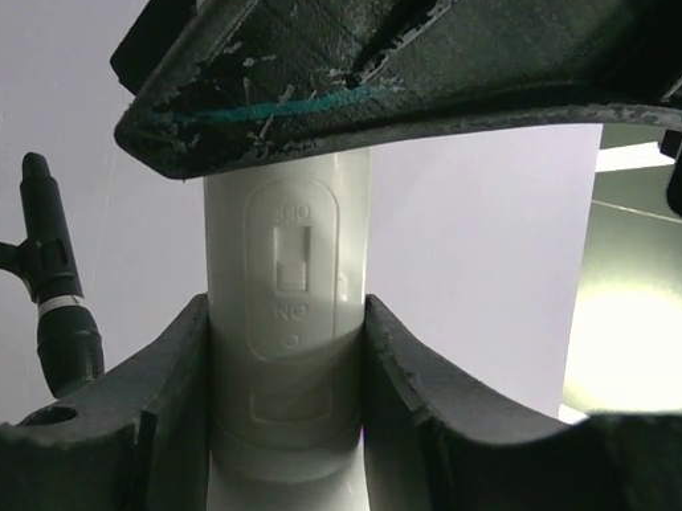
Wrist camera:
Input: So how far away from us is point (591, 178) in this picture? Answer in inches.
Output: Close to 36.1 in.
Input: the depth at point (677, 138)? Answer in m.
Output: The depth is 0.177 m.
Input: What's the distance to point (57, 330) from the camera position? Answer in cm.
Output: That's 39.7 cm.
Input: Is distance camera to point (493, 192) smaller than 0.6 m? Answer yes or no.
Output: no
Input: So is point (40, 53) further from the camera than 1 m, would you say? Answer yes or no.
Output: no
